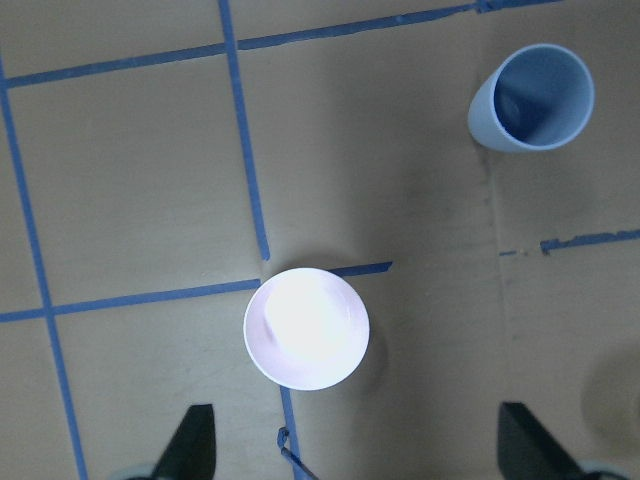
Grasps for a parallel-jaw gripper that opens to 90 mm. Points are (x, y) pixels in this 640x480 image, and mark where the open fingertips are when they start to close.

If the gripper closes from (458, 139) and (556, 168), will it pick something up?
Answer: No

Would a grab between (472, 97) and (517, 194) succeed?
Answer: No

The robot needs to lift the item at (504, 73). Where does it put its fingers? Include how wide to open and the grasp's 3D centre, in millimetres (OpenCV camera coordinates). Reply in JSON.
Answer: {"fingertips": [[505, 53], [547, 153]], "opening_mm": 90, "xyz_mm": [168, -112, 383]}

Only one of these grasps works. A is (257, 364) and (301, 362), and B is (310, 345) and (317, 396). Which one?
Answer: B

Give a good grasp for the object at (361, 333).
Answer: [[321, 339], [331, 395]]

